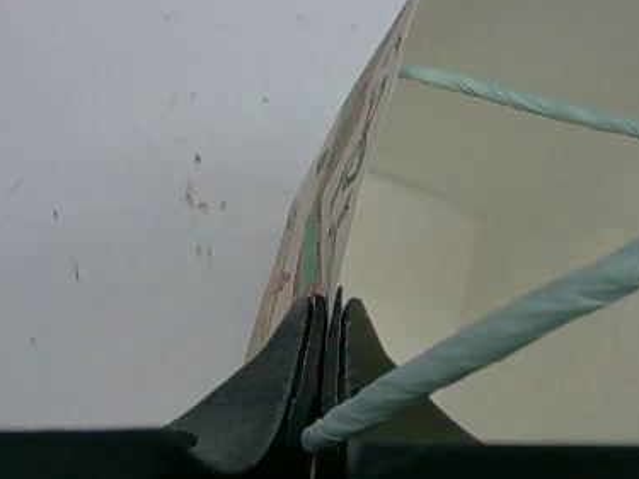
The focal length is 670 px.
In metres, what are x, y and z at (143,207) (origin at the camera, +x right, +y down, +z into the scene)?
(-0.126, -0.023, 0.488)

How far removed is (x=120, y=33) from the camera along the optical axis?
0.538 meters

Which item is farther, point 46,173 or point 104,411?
point 46,173

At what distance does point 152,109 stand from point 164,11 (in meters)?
0.092

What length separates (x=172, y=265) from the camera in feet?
1.554

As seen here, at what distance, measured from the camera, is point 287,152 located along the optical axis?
504mm

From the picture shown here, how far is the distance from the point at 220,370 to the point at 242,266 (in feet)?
0.241

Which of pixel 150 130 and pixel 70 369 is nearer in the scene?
pixel 70 369

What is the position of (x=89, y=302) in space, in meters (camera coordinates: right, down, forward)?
(-0.157, 0.043, 0.464)

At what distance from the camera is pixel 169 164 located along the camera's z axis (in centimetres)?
50.0

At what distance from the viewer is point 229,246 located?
0.478 m

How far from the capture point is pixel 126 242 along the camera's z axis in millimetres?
479

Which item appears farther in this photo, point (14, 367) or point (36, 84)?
point (36, 84)

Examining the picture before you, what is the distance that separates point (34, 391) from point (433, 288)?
0.269m

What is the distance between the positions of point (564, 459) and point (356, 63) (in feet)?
1.697

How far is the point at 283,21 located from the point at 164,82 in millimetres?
109

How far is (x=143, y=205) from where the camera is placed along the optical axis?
1.603ft

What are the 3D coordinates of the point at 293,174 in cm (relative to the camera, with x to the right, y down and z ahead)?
(-1.8, -4.8, 49.7)

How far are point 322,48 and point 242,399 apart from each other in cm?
47.7

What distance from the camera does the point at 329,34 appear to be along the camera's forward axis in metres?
0.540

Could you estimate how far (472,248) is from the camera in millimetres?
387
